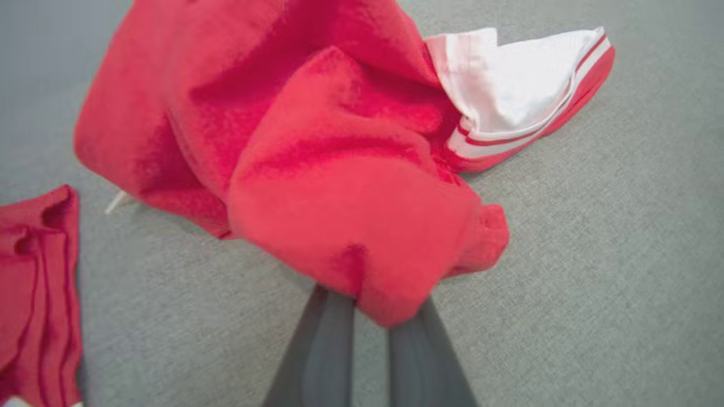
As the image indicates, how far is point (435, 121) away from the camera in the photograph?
0.147 m

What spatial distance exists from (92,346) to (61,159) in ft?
0.452

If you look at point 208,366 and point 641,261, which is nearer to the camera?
point 208,366

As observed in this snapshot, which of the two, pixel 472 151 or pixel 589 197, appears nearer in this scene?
pixel 472 151

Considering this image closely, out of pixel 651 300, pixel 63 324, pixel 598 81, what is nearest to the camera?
pixel 63 324

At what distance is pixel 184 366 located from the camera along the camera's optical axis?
0.135 metres

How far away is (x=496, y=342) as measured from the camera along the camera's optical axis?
144mm

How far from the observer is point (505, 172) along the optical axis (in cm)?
18.1

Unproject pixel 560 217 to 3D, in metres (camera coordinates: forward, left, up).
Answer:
(0.171, -0.124, -0.015)

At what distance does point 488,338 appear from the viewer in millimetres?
145

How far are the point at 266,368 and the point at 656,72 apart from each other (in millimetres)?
378

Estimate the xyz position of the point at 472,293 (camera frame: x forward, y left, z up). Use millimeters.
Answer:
(152, -61, -55)

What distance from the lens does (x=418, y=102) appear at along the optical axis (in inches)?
5.73

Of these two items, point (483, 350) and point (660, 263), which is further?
point (660, 263)

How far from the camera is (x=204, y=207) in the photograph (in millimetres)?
134

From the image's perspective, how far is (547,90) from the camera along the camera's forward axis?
0.157 meters

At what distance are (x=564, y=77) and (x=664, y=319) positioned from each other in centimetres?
15.9

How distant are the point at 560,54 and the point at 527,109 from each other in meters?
0.059

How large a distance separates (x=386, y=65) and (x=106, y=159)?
127 mm

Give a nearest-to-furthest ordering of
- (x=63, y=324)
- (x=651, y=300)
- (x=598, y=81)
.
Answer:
(x=63, y=324), (x=651, y=300), (x=598, y=81)

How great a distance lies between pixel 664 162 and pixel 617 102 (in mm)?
56

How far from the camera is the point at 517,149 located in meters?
0.163

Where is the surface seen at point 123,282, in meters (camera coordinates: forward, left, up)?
(0.150, 0.133, -0.049)
